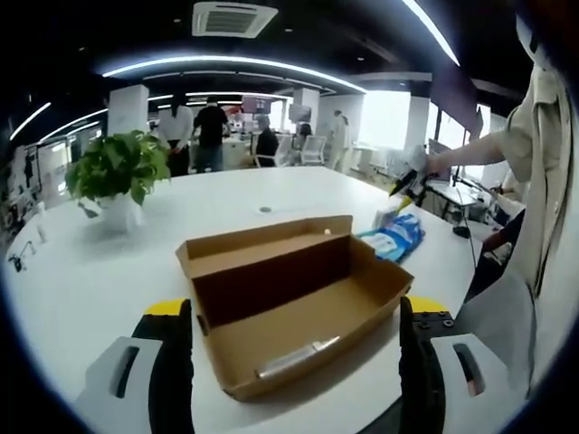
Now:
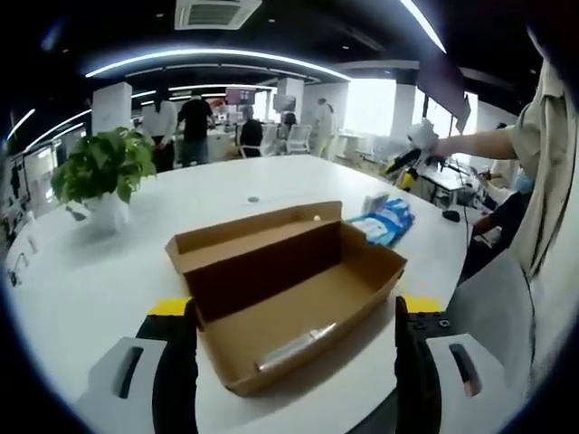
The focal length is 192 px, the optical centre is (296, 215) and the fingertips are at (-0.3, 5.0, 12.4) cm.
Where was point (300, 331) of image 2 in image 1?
[303, 342]
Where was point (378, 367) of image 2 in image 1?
[380, 380]
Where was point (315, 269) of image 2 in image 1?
[323, 282]
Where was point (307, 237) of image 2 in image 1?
[316, 250]
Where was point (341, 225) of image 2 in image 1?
[351, 239]
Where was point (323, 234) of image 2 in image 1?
[332, 248]
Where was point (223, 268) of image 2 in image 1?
[231, 276]
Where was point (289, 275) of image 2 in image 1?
[297, 286]
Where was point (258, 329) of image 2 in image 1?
[262, 337]
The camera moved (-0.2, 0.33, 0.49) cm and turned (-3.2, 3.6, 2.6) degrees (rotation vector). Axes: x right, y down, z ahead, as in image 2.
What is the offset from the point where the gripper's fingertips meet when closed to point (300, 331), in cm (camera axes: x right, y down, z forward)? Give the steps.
In image 1: (303, 342)
Lens distortion: too large to triangulate
Estimated depth ≈ 23.7 cm
Right of the camera ≈ 0.6 cm
Down from the camera ≈ 16.6 cm
From the fingertips = (right, down, depth) − fingertips = (0.6, 16.6, 23.7) − (-0.3, 5.0, 12.4) = (0.9, 11.6, 11.3) cm
Would the fingertips close on that exact spot? no
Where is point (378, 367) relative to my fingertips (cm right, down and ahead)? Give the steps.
In image 1: (380, 380)
Lens distortion: too large to triangulate
Estimated depth ≈ 18.2 cm
Right of the camera ≈ 11.3 cm
Down from the camera ≈ 21.0 cm
From the fingertips = (right, down, depth) − fingertips = (11.3, 21.0, 18.2) − (-0.3, 5.0, 12.4) = (11.6, 16.0, 5.8) cm
Would the fingertips close on that exact spot? no
